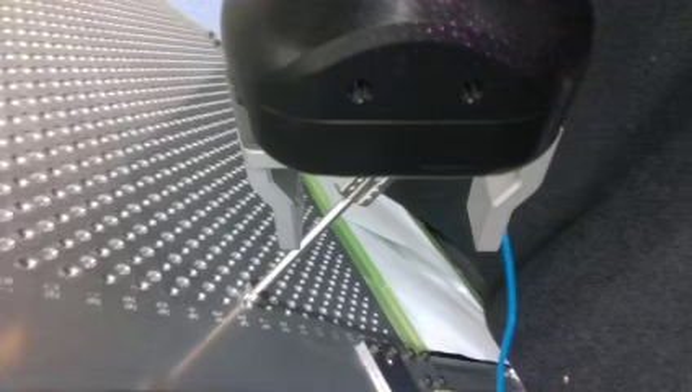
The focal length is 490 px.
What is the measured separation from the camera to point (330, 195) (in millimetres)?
690

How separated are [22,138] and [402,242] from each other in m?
0.570

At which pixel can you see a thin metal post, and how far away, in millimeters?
[314, 234], 336 millimeters

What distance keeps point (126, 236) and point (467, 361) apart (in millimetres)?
457

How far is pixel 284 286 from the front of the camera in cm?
40.0

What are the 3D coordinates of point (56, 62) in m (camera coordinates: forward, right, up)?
(0.397, -0.236, 0.119)

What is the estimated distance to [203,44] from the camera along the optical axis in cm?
77.7

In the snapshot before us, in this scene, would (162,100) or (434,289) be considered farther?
(434,289)

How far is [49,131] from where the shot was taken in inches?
12.79

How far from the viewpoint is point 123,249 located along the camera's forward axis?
0.293m

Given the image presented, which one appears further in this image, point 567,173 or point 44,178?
point 567,173

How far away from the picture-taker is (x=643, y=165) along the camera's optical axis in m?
0.759

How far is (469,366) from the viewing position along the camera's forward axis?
2.008 ft

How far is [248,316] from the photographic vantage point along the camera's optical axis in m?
0.334

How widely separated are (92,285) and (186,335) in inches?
2.22

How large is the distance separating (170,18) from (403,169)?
0.770 meters

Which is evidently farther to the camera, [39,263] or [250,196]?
[250,196]

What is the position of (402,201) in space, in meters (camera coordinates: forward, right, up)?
(1.057, 0.108, 0.021)
